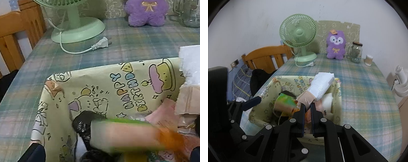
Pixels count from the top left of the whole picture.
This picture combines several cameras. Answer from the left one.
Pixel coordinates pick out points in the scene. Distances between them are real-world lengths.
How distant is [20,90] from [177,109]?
1.057 feet

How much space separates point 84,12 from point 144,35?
258mm

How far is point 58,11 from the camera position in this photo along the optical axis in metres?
0.60

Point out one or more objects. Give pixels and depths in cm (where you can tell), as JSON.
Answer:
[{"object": "glass jar", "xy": [193, 5]}, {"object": "yellow cartoon-print fabric basket", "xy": [86, 95], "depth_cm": 20.3}]

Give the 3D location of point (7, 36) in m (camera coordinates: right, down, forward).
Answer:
(-0.377, -0.183, 0.622)

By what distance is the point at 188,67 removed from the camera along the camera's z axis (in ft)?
0.43

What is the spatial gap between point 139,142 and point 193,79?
0.207 ft

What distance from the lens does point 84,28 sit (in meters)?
0.51

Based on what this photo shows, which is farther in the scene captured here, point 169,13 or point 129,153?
point 169,13

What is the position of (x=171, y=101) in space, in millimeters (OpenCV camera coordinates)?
(87, 25, 201)

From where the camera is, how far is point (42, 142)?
0.13 meters

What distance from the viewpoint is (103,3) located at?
1.909ft

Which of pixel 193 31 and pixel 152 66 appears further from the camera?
pixel 193 31

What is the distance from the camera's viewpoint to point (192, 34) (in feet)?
1.49

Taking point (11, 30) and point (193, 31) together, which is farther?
point (11, 30)

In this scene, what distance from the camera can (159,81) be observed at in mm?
196

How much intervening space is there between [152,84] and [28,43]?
0.61m

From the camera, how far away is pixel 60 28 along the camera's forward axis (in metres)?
0.54
